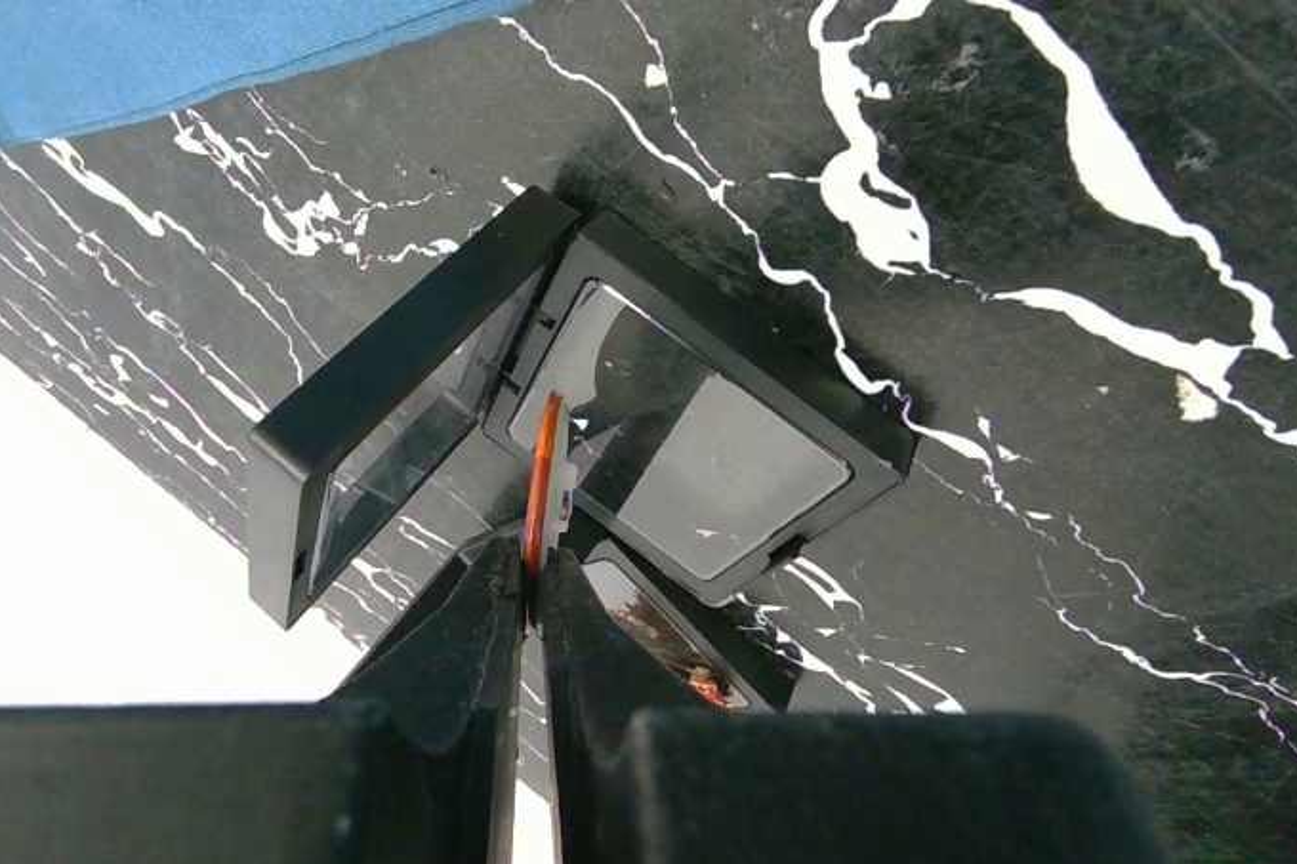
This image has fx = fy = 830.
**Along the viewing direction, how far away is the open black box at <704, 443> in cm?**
It's 15.7 cm away.

